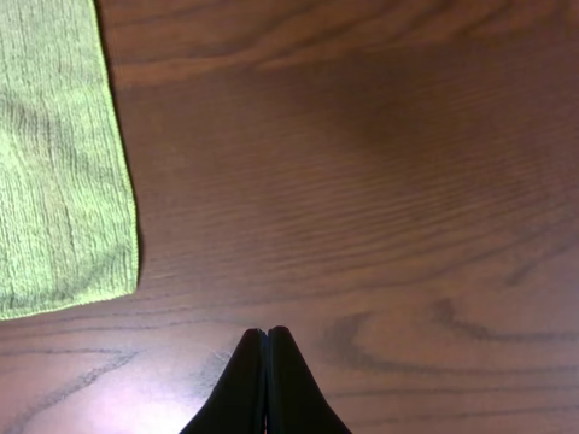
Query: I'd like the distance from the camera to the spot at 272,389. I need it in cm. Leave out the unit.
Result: 6.7
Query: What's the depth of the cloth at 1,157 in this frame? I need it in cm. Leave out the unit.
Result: 25.5
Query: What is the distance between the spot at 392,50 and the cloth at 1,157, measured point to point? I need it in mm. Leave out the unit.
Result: 282
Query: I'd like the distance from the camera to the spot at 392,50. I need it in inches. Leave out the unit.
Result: 11.0
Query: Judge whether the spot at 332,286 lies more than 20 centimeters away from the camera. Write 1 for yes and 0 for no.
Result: 1
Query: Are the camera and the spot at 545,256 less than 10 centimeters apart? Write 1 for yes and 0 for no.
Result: 0
